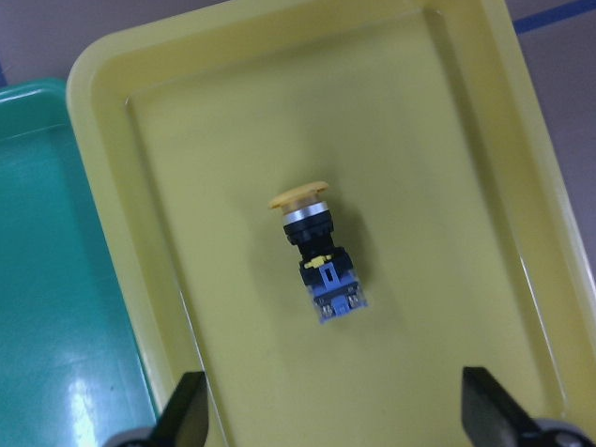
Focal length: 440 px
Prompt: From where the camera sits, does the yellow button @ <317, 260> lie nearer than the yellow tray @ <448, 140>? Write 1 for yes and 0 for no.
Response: 1

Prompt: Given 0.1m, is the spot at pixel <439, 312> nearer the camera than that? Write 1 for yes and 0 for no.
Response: 0

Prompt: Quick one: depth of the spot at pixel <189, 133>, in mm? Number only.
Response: 282

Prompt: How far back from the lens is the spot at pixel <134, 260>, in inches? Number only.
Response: 9.8

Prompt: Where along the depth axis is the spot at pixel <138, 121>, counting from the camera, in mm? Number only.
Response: 281

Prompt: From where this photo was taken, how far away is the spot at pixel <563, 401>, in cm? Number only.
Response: 28.2

